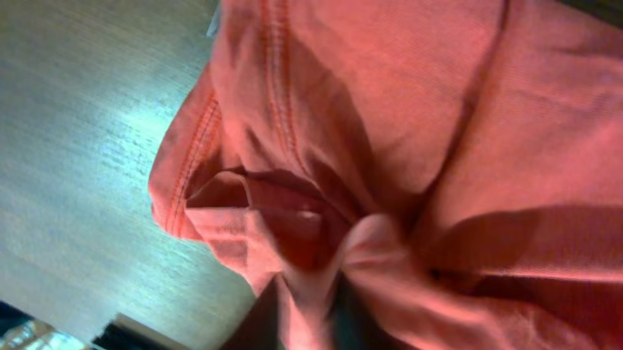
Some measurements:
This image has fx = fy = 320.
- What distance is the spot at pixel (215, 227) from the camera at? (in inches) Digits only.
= 5.8
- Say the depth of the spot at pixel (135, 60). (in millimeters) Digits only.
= 166
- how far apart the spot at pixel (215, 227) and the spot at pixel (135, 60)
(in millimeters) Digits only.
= 100
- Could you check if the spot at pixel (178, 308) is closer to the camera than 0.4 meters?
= Yes
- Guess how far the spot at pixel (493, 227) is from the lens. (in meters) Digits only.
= 0.133
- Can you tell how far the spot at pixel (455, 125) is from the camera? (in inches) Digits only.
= 5.0
